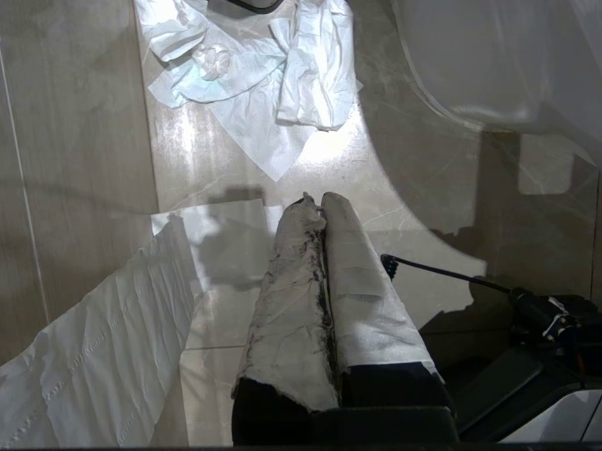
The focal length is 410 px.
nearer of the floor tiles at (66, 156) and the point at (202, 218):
the floor tiles at (66, 156)
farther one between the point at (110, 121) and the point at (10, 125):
the point at (110, 121)
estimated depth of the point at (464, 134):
0.55 m
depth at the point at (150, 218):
0.51 m
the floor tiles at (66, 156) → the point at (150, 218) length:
0.19 m
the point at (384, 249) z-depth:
0.58 m
